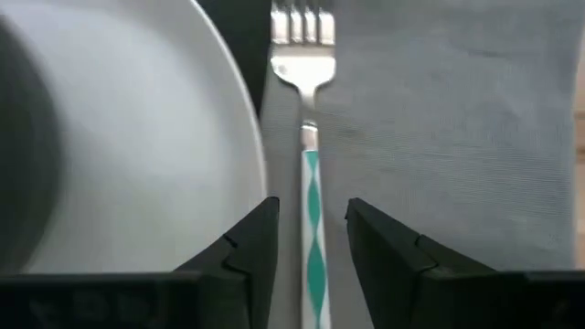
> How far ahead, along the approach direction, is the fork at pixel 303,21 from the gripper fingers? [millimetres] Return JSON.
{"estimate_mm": 63}
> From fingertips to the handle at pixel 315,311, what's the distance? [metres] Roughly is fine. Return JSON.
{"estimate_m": 0.05}
